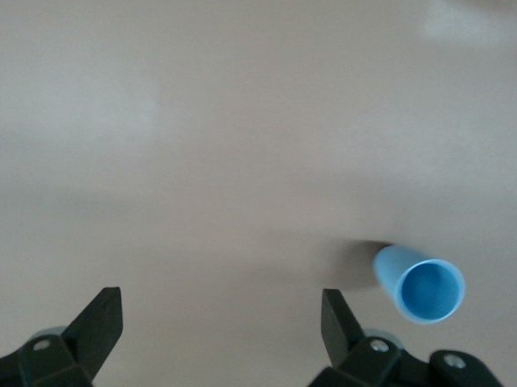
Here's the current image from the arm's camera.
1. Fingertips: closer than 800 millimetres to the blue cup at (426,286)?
Yes.
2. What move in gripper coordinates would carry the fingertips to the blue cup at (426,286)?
Right by 251 millimetres, down by 101 millimetres, forward by 271 millimetres.
